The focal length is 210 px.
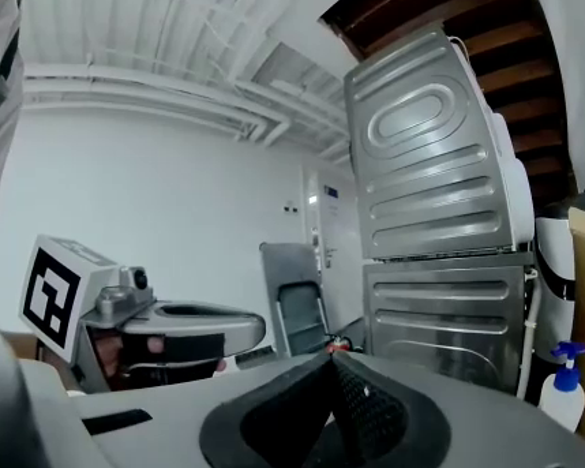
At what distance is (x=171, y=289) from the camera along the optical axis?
58.52 inches

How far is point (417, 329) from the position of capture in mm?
500

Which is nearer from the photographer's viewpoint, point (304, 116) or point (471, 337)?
point (471, 337)

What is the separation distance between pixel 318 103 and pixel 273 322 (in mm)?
1969

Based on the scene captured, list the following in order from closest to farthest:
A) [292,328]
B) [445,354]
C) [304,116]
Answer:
[445,354] < [292,328] < [304,116]

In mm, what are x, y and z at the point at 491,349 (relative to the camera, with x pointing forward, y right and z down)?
(321, 494, 290)

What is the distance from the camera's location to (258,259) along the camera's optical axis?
1963mm

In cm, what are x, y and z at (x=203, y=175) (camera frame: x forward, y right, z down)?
(182.1, -80.5, -53.1)

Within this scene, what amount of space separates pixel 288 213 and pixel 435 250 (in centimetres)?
186.7

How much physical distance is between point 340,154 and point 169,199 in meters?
2.098

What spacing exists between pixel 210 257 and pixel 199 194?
550 millimetres

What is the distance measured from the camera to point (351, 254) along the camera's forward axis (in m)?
2.608

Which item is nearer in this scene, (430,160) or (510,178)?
(510,178)

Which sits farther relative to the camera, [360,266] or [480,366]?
[360,266]

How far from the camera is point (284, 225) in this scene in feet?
7.258

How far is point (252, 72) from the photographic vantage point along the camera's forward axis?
4.712 ft

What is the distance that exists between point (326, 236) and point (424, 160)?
6.224ft

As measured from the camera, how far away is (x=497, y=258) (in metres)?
0.345

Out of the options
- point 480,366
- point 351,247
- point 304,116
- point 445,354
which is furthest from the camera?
point 351,247

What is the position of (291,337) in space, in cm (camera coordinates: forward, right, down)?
(171.7, -3.3, 92.6)

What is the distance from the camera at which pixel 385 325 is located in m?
0.595

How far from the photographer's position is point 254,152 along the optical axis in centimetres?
216.5

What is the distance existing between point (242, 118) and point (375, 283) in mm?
1893
